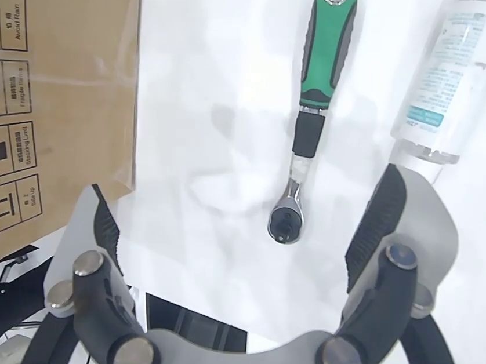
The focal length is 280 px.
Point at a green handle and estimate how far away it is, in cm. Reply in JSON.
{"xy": [333, 10], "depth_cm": 18.1}
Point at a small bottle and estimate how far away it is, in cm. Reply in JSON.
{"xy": [454, 83], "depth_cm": 15.9}
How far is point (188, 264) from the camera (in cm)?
31.3
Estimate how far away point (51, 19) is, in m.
0.19
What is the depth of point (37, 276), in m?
0.84
